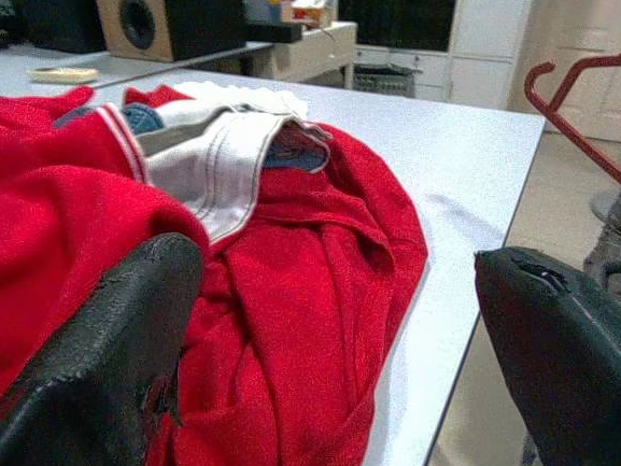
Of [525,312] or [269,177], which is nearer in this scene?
[525,312]

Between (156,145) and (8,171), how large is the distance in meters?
0.12

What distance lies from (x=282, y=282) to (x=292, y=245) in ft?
0.12

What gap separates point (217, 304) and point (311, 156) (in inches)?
6.78

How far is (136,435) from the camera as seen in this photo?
69 millimetres

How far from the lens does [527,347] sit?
0.08 m

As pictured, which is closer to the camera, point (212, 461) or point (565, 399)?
point (565, 399)

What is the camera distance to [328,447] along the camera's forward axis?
17.3 centimetres

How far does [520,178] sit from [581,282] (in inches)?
16.27

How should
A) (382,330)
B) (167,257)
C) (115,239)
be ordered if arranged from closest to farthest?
(167,257) → (115,239) → (382,330)

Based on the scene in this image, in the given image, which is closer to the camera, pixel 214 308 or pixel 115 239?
pixel 115 239

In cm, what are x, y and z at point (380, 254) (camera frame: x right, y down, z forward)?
(4.3, 1.3, 26.9)

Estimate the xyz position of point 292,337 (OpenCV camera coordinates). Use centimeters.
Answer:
(-0.9, 4.9, 20.8)

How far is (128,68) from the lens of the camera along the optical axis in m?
0.86

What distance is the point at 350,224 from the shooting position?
0.28 metres

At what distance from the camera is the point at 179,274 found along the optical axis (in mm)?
86

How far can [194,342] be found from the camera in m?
0.21

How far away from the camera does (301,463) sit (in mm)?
164

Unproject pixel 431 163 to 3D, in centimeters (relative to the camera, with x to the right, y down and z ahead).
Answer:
(13.1, -7.6, 47.7)

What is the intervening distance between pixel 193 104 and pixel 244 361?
239mm

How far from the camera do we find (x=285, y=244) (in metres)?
0.28

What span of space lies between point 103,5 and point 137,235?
985mm

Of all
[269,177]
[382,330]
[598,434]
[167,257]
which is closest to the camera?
[598,434]
